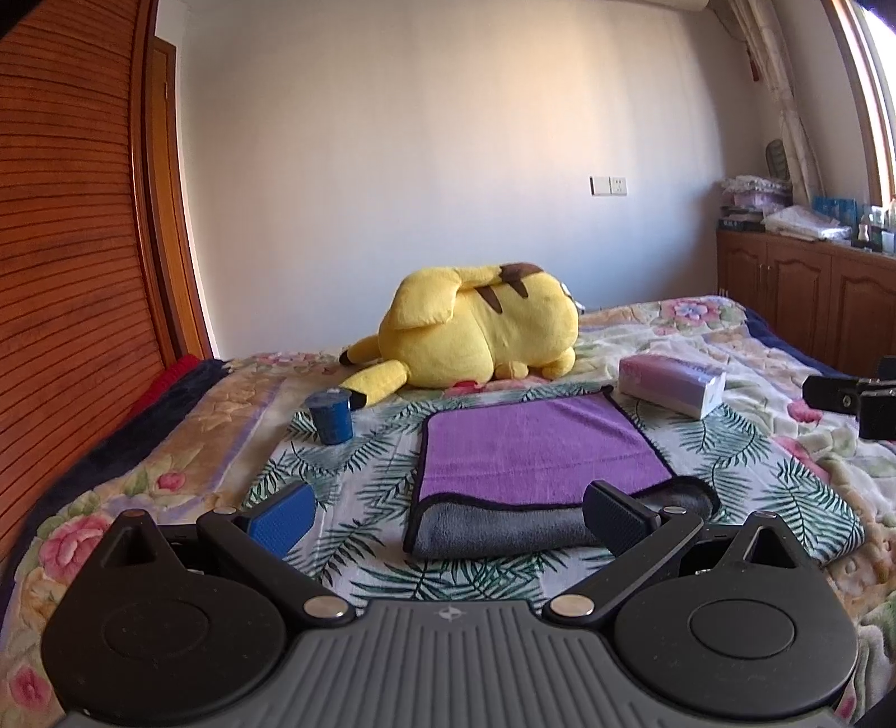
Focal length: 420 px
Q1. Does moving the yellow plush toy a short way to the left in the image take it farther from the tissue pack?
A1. Yes.

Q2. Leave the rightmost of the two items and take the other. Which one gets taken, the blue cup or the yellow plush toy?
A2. The blue cup.

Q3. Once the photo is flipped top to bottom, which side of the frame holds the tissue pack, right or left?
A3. Right.

